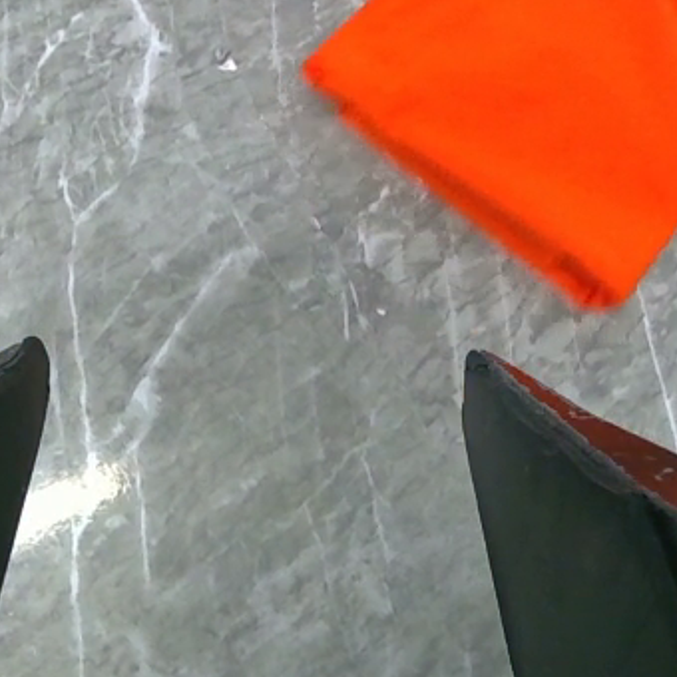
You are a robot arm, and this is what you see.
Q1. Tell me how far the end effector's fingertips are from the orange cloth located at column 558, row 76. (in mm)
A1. 339 mm

